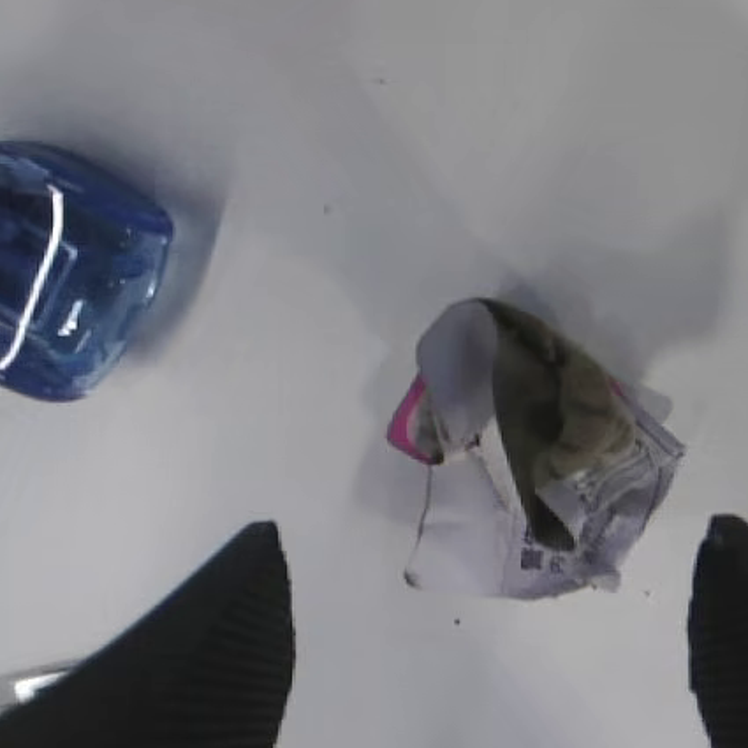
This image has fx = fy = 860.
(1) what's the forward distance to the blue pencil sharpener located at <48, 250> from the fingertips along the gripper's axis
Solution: Roughly 34 millimeters ahead of the tips.
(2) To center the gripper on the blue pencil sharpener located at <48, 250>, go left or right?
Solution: My answer: left.
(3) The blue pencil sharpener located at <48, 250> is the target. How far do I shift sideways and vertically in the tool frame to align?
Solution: Shift 68 millimeters to the left and 33 millimeters up.
